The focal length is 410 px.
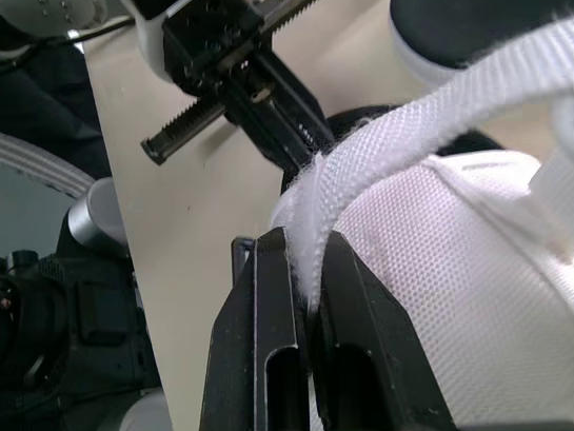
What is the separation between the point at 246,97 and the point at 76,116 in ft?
2.41

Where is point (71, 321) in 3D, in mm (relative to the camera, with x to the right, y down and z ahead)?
(-171, 84, 318)

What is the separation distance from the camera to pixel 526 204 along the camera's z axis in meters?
0.11

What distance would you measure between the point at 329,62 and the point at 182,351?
0.17m

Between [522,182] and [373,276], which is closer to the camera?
[373,276]

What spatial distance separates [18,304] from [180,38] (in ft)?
0.79

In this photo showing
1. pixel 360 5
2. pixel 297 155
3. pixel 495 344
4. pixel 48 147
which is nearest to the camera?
pixel 495 344

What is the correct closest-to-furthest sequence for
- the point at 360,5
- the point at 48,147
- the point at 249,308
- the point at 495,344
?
the point at 249,308
the point at 495,344
the point at 360,5
the point at 48,147

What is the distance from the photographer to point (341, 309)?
2.58 inches

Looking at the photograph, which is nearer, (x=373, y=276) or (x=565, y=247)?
(x=373, y=276)

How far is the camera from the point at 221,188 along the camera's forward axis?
22.3 cm

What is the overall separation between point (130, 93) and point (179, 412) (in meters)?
0.21

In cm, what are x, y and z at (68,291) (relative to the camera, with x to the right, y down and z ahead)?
(-17.9, 6.2, 32.9)

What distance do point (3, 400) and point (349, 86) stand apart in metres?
0.33

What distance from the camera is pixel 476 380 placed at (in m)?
0.09

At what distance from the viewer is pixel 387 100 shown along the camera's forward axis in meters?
0.19

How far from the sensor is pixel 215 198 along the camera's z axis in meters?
0.22

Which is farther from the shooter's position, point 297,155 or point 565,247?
point 297,155

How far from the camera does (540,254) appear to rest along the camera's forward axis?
0.343 feet

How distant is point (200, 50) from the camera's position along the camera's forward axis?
161 millimetres

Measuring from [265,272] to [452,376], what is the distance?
54 mm

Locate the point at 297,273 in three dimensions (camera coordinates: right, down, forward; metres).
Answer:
(0.002, 0.010, 0.072)

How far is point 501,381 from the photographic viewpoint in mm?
95
